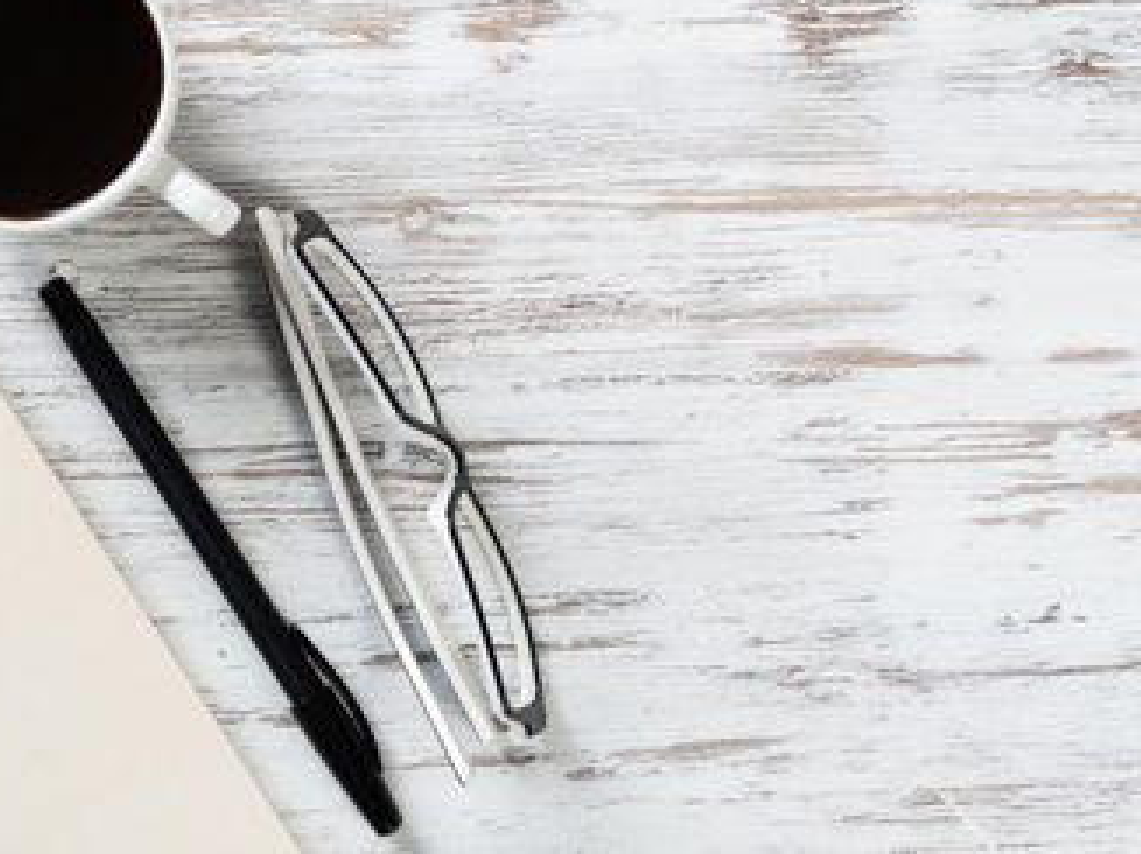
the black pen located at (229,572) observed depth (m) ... 0.87
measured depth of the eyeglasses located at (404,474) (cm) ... 89
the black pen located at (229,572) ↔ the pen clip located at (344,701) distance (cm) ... 4
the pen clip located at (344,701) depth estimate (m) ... 0.88
